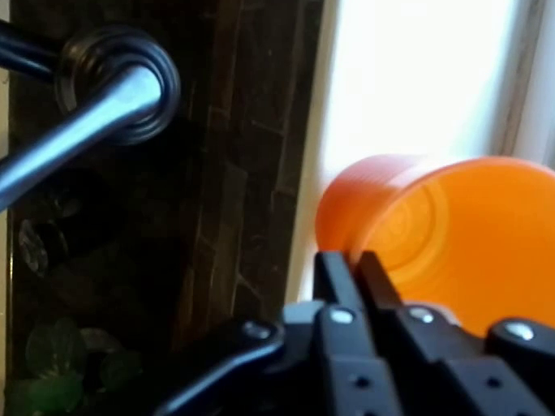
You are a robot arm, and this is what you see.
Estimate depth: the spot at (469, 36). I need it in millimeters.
258

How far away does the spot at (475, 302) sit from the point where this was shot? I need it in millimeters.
212

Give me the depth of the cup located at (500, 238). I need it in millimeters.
205

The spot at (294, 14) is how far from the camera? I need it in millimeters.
316

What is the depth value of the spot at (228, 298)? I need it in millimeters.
401

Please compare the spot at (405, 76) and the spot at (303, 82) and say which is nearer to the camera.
spot at (405, 76)

